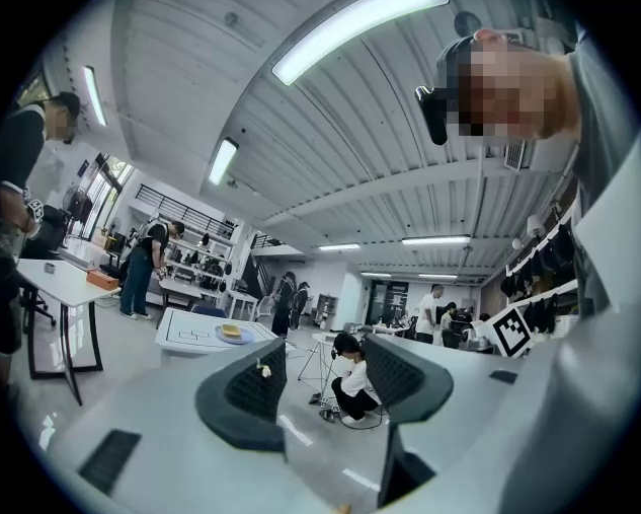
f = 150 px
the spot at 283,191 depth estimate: 2.74 m
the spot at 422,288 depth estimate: 4.52 m
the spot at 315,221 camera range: 3.57 m
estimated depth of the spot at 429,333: 2.13 m
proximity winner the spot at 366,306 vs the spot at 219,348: The spot at 219,348
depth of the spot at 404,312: 4.48 m
